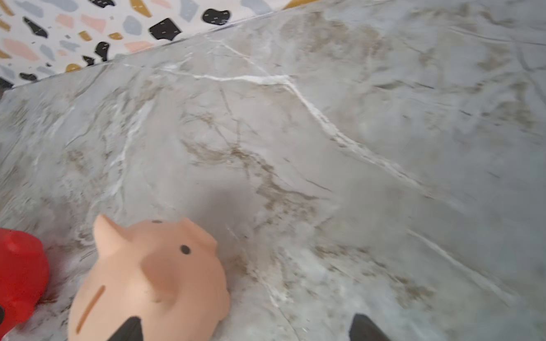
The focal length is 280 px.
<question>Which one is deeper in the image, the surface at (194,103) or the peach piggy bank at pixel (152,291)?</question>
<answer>the surface at (194,103)</answer>
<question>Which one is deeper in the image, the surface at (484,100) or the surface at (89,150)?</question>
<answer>the surface at (89,150)</answer>
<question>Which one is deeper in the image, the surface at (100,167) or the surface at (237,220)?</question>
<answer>the surface at (100,167)</answer>
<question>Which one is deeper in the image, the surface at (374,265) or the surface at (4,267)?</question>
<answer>the surface at (4,267)</answer>
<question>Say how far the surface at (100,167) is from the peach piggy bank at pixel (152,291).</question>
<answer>29 centimeters</answer>
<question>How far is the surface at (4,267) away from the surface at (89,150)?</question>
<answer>18 centimeters</answer>
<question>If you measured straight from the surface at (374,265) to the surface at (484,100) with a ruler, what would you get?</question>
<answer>16 centimeters</answer>
